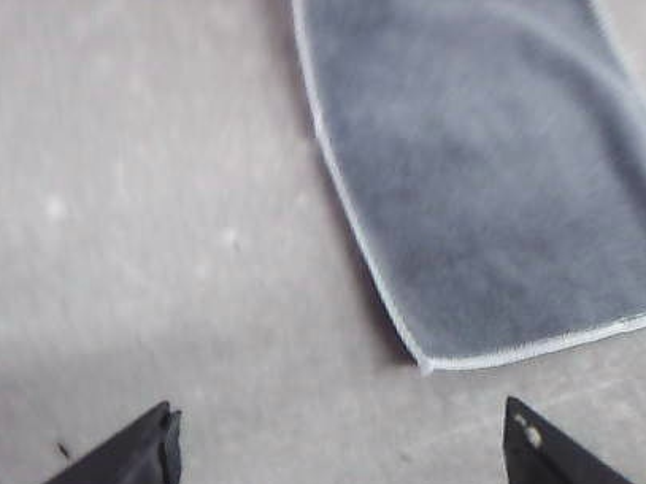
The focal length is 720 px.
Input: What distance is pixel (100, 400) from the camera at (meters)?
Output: around 0.293 m
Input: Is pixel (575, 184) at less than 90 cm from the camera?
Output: yep
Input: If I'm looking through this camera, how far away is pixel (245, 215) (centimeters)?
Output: around 34.5 cm
